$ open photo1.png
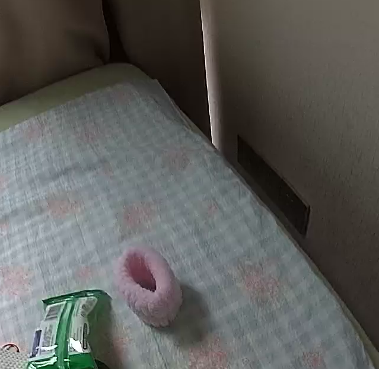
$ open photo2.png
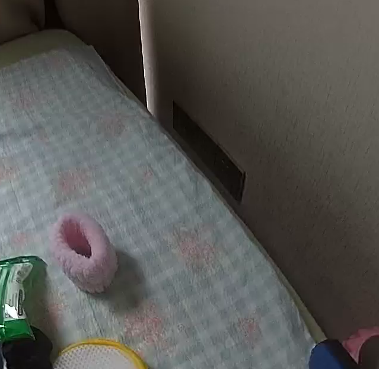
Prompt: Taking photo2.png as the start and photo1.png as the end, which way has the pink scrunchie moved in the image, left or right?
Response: right

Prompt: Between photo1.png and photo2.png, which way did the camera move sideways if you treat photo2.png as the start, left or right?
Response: left

